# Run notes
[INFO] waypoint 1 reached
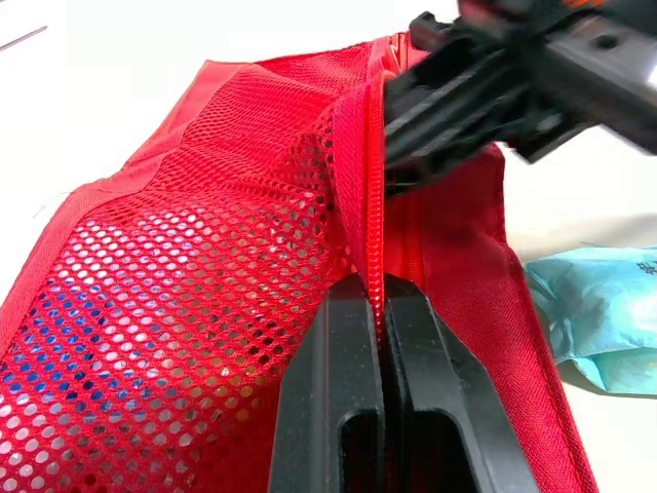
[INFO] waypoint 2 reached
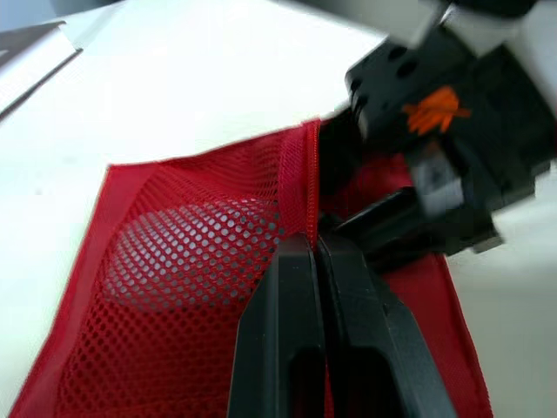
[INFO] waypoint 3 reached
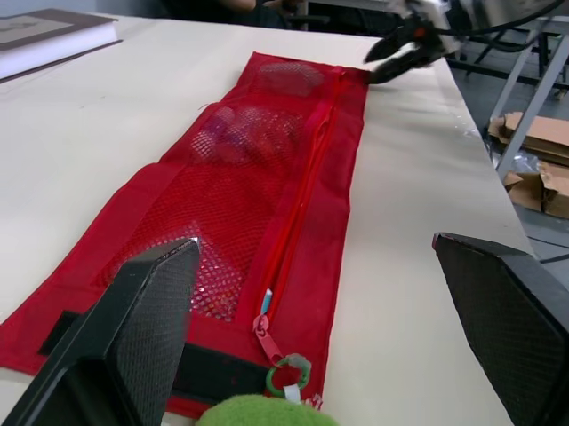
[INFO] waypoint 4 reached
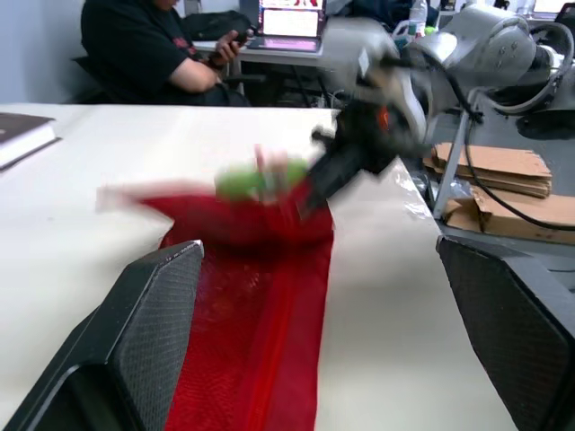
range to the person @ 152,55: 92.0 centimeters.
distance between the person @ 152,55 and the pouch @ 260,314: 88.3 centimeters.
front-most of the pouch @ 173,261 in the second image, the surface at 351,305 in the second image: The surface at 351,305 in the second image.
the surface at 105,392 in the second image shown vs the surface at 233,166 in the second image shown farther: The surface at 233,166 in the second image shown.
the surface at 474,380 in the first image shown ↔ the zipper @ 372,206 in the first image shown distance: 4.1 centimeters.
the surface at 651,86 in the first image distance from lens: 8.2 centimeters.
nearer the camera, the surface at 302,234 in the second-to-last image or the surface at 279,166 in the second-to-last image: The surface at 302,234 in the second-to-last image.
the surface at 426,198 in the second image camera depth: 9.2 centimeters.
